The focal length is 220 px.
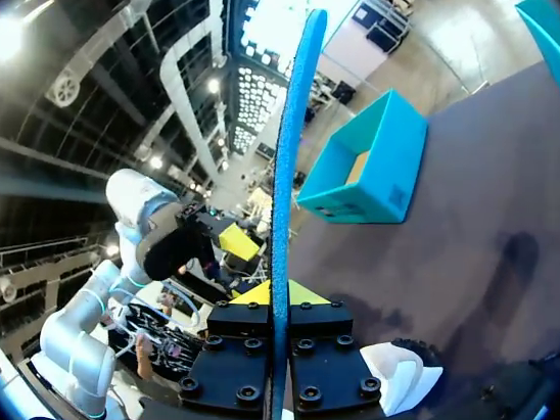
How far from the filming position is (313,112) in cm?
630.9

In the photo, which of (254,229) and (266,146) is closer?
(254,229)

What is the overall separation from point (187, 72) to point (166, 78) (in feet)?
2.58

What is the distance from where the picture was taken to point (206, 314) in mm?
3630

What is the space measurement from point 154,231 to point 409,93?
3.18 m

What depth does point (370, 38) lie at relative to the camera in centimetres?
346.2

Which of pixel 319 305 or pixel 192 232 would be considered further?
pixel 192 232

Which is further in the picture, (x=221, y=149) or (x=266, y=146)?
(x=221, y=149)

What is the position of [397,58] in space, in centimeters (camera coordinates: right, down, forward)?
(247.6, -316.4, 320.2)

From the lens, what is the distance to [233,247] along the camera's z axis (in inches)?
8.57

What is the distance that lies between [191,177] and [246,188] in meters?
2.12

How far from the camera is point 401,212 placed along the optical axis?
39.2 cm

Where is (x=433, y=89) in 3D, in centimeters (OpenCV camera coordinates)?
(175.4, -135.3, 169.2)

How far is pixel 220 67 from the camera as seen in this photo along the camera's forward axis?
5.73 m

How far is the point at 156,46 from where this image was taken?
3510 mm

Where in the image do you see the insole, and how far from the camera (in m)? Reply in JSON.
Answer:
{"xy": [287, 156], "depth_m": 0.073}

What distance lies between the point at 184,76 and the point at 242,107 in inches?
86.24

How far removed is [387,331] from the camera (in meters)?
0.28
